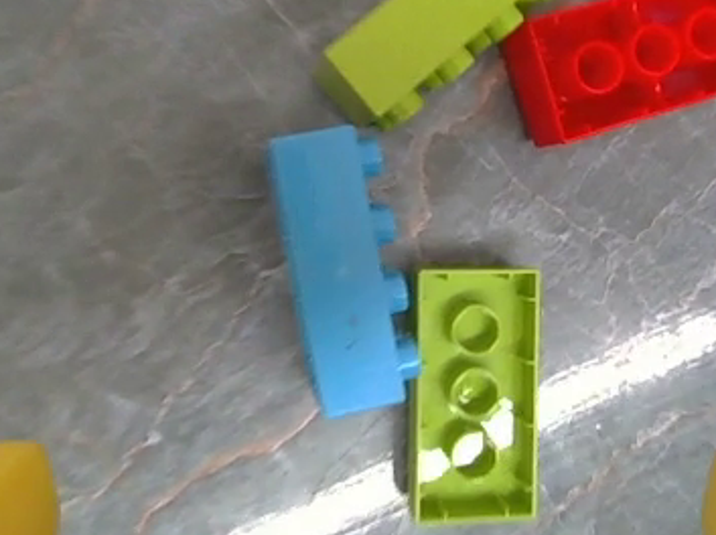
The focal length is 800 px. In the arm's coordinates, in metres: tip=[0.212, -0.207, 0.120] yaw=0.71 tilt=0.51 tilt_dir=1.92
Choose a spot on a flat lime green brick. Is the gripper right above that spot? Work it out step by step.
Flat lime green brick: at (475, 394)
Going straight down, the gripper lands at: (307, 354)
Offset right in the image ≈ 0.047 m
Offset up in the image ≈ -0.016 m
Image right, in the arm's axes = (cos(yaw), sin(yaw)) = (cos(0.71), sin(0.71)) = (0.758, 0.652)
Image up, in the arm's axes = (-sin(yaw), cos(yaw)) = (-0.652, 0.758)
Move = offset right × image right + offset up × image up = 0.047 × (0.758, 0.652) + (-0.016) × (-0.652, 0.758) = (0.046, 0.019) m
Goal = tip + move = (0.212, -0.207) + (0.046, 0.019) = (0.258, -0.188) m
Length of the move = √(0.046² + 0.019²) = 0.050 m
Lined up (within 0.02 m)? 0.050 ≥ 0.02, so no
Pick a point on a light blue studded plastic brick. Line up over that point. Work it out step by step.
Light blue studded plastic brick: at (333, 276)
Going straight down, the gripper lands at: (307, 354)
Offset right in the image ≈ 0.007 m
Offset up in the image ≈ 0.017 m
Image right, in the arm's axes = (cos(yaw), sin(yaw)) = (cos(0.71), sin(0.71)) = (0.758, 0.652)
Image up, in the arm's axes = (-sin(yaw), cos(yaw)) = (-0.652, 0.758)
Move = offset right × image right + offset up × image up = 0.007 × (0.758, 0.652) + 0.017 × (-0.652, 0.758) = (-0.006, 0.017) m
Goal = tip + move = (0.212, -0.207) + (-0.006, 0.017) = (0.206, -0.190) m
Length of the move = √((-0.006)² + 0.017²) = 0.018 m
Already lined up (within 0.02 m)? 0.018 < 0.02, so yes
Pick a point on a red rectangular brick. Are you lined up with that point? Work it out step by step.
Red rectangular brick: at (646, 78)
Going straight down, the gripper lands at: (307, 354)
Offset right in the image ≈ 0.088 m
Offset up in the image ≈ 0.064 m
Image right, in the arm's axes = (cos(yaw), sin(yaw)) = (cos(0.71), sin(0.71)) = (0.758, 0.652)
Image up, in the arm's axes = (-sin(yaw), cos(yaw)) = (-0.652, 0.758)
Move = offset right × image right + offset up × image up = 0.088 × (0.758, 0.652) + 0.064 × (-0.652, 0.758) = (0.025, 0.106) m
Goal = tip + move = (0.212, -0.207) + (0.025, 0.106) = (0.237, -0.101) m
Length of the move = √(0.025² + 0.106²) = 0.109 m
Lined up (within 0.02 m)? 0.109 ≥ 0.02, so no
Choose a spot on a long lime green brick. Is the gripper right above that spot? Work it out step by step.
Long lime green brick: at (453, 7)
Going straight down, the gripper lands at: (307, 354)
Offset right in the image ≈ 0.034 m
Offset up in the image ≈ 0.078 m
Image right, in the arm's axes = (cos(yaw), sin(yaw)) = (cos(0.71), sin(0.71)) = (0.758, 0.652)
Image up, in the arm's axes = (-sin(yaw), cos(yaw)) = (-0.652, 0.758)
Move = offset right × image right + offset up × image up = 0.034 × (0.758, 0.652) + 0.078 × (-0.652, 0.758) = (-0.025, 0.081) m
Goal = tip + move = (0.212, -0.207) + (-0.025, 0.081) = (0.187, -0.126) m
Length of the move = √((-0.025)² + 0.081²) = 0.085 m
Lined up (within 0.02 m)? 0.085 ≥ 0.02, so no
